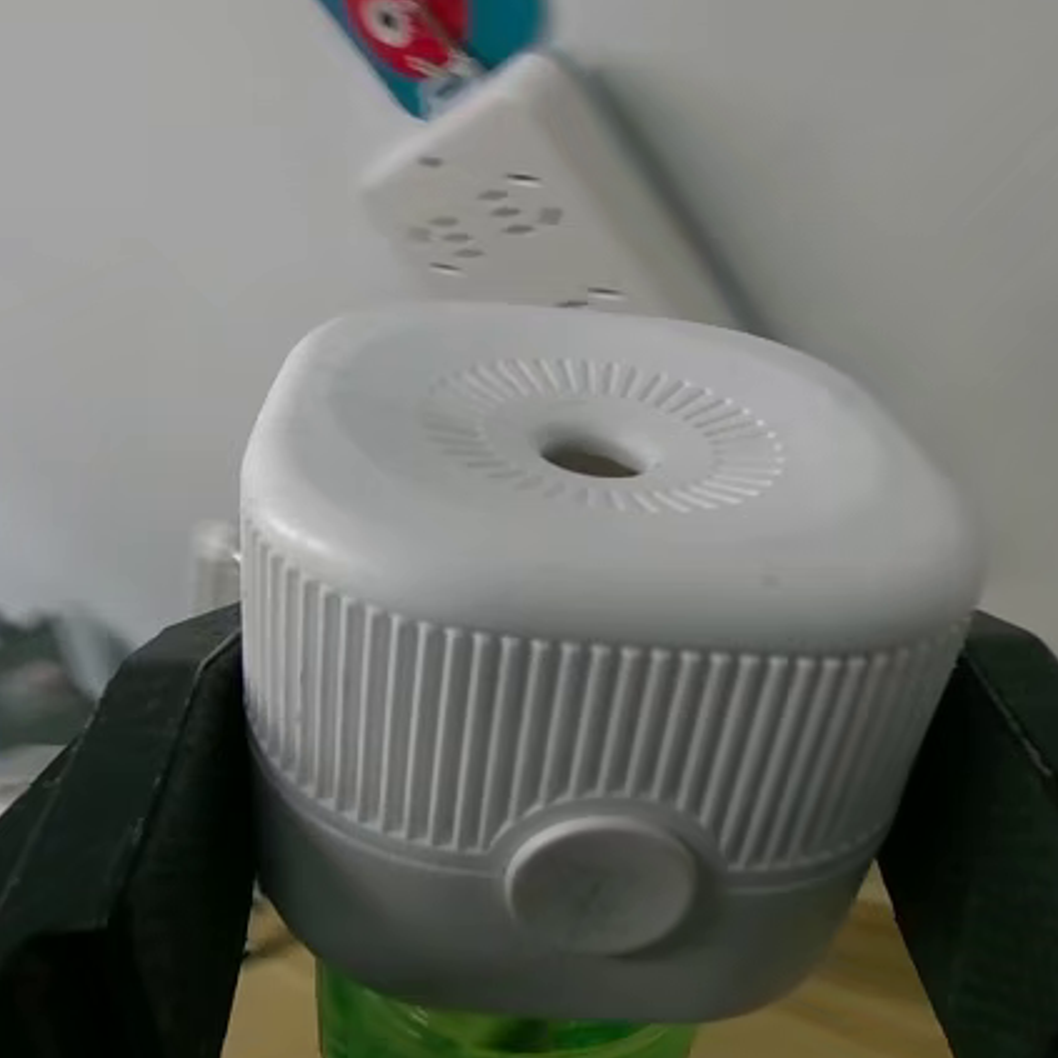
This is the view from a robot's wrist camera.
The distance from the camera to the heater at (x=606, y=596) is 6.1 centimetres.
Measured across, the heater at (x=606, y=596) comes to 5.1 centimetres.
